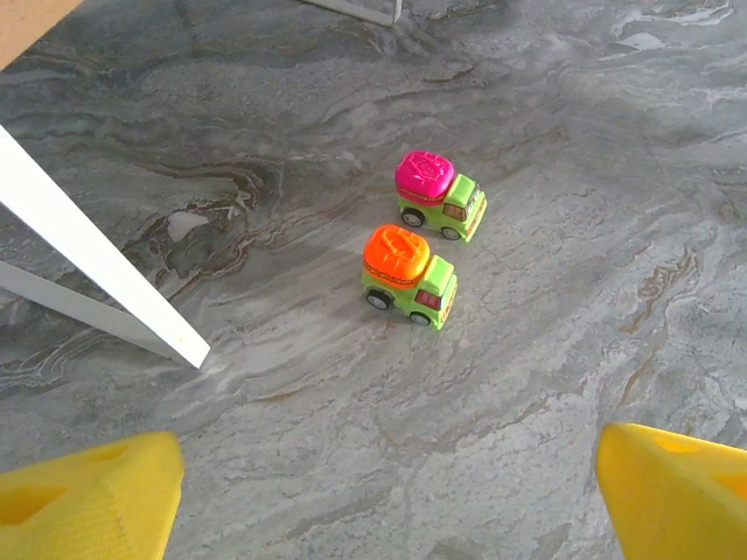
> Which way and how far, horizontally and vertically, to line the fingers up with the white corner leg at (x=29, y=193)?
left 8.2 centimeters / up 4.5 centimeters
> Is the gripper lined up with the orange-topped truck at (x=409, y=279) to within 5 centimeters? Reply YES or NO.
YES
> how far ahead of the gripper tips is the orange-topped truck at (x=409, y=279) along its axis
12.2 centimeters
> Ignoring left-right and up-down, how far ahead of the fingers along the approach axis is the white corner leg at (x=29, y=193)?
3.3 centimeters
